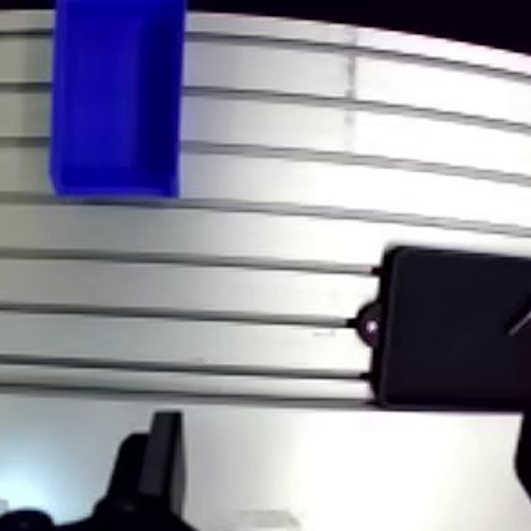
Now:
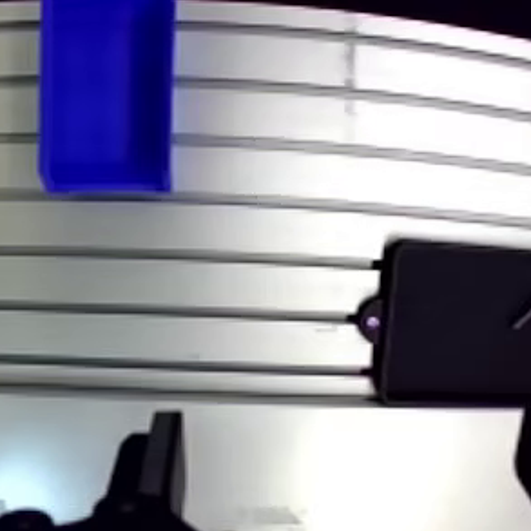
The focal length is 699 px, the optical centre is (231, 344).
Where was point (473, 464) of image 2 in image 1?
[473, 467]
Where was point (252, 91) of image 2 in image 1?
[257, 101]
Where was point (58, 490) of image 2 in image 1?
[59, 490]
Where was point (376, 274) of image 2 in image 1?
[375, 280]
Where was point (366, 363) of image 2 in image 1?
[366, 367]
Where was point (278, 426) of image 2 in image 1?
[277, 429]
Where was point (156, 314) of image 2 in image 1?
[160, 317]
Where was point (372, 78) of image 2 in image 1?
[371, 90]
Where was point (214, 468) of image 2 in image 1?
[215, 470]
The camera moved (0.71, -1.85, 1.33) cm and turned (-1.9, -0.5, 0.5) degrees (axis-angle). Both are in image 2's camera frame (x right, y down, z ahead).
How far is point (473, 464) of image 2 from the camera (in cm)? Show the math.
Same point in image 1: (473, 467)
Lens distortion: too large to triangulate
Depth by eye ≈ 65.6 cm
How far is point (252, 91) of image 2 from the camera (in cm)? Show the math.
Same point in image 1: (257, 101)
Lens distortion: too large to triangulate
Depth by eye ≈ 56.5 cm
